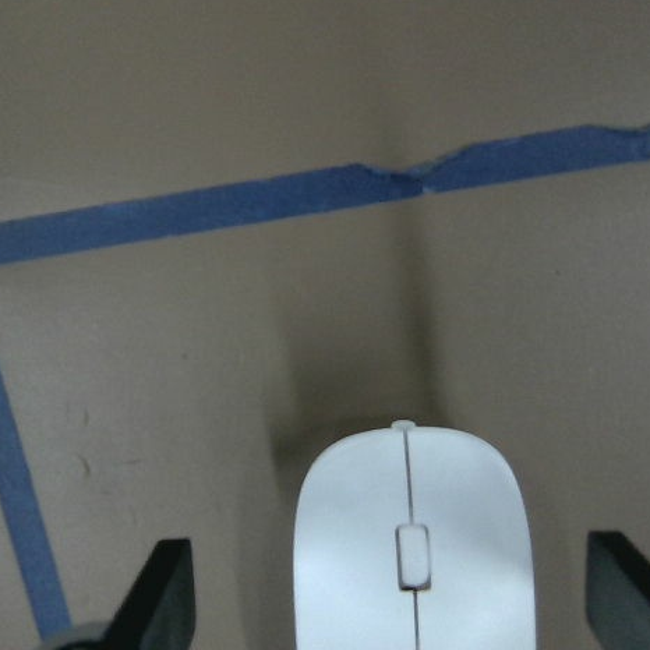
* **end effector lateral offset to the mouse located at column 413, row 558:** right: 0.6 centimetres
